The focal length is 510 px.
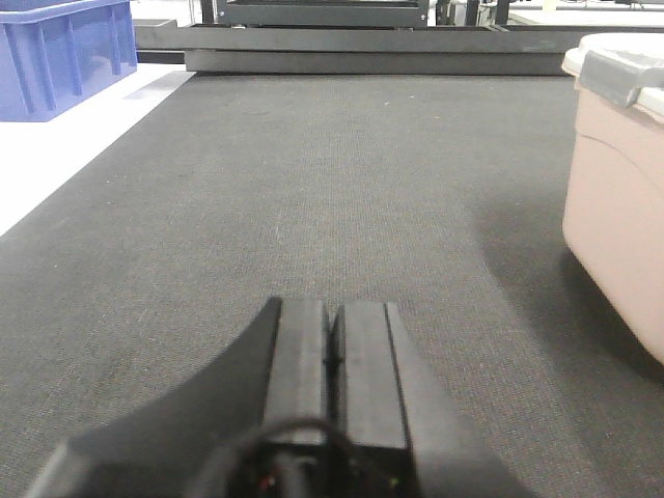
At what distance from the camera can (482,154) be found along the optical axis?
23.81 inches

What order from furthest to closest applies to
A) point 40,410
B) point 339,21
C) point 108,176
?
1. point 339,21
2. point 108,176
3. point 40,410

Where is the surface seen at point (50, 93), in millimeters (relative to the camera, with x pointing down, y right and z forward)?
(-199, -401, 773)

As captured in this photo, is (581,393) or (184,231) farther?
(184,231)

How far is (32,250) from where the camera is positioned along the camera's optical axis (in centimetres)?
40.8

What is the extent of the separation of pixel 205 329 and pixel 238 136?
1.314ft

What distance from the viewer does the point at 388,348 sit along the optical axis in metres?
0.10

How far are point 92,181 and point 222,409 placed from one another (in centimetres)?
52.4

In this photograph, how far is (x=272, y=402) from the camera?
0.250 ft

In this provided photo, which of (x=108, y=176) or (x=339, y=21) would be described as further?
(x=339, y=21)

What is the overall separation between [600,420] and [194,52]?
3.027 feet

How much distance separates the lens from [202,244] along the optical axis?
0.41 m

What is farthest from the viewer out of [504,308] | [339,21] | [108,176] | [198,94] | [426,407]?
[339,21]

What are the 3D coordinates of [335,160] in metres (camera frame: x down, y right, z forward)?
(-0.077, 0.017, 0.587)

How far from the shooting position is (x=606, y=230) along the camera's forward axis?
0.32 m

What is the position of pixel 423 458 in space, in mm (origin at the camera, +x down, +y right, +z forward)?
(30, 13, 68)

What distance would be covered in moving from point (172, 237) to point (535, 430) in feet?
0.98

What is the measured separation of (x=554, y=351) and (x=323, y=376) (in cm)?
25.5

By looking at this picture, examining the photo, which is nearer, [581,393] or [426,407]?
[426,407]

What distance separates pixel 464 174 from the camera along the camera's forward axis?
54.7 centimetres

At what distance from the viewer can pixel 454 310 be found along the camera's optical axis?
0.34 m

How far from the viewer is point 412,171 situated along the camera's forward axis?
0.56 m
